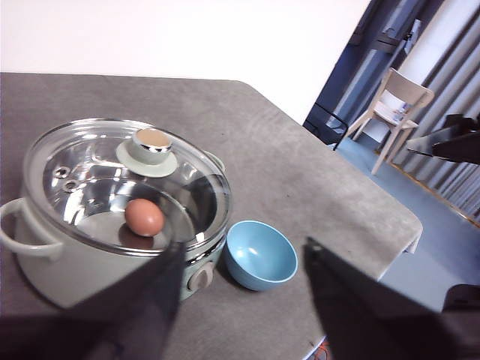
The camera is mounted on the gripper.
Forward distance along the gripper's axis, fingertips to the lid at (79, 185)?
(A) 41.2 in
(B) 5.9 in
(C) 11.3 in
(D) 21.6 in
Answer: C
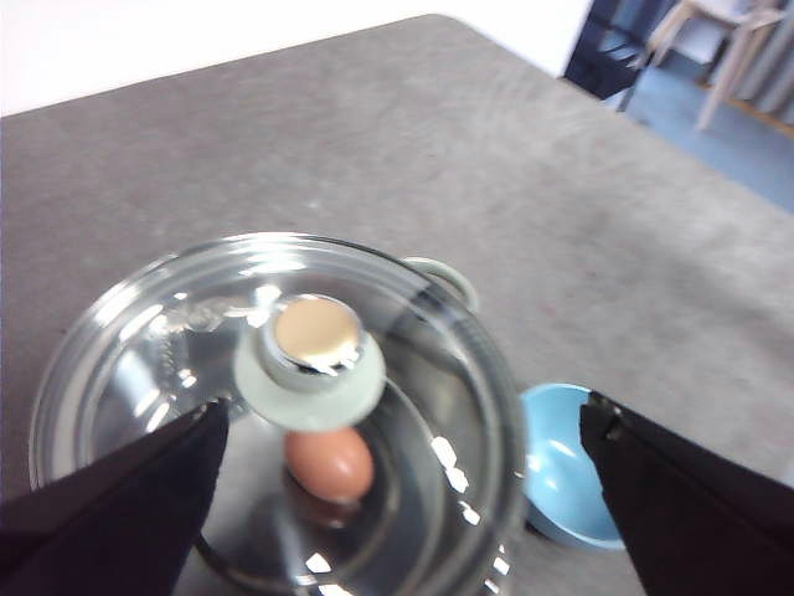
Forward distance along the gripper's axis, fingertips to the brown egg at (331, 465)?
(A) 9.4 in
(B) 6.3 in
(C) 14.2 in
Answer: B
